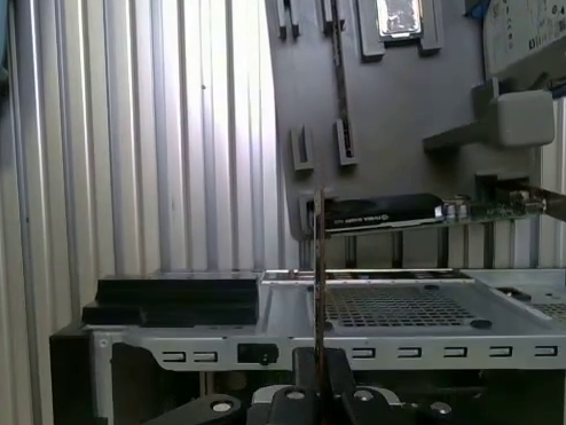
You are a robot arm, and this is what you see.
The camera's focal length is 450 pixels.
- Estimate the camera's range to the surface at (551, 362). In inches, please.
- That's 8.4 in.
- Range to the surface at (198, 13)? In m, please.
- Around 0.373 m.
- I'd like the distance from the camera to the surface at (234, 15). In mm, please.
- About 372 mm from the camera.
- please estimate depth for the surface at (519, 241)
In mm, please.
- Roughly 380 mm from the viewpoint.
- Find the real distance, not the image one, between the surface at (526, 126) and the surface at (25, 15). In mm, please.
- About 384 mm apart.
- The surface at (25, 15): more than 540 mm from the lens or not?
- nope
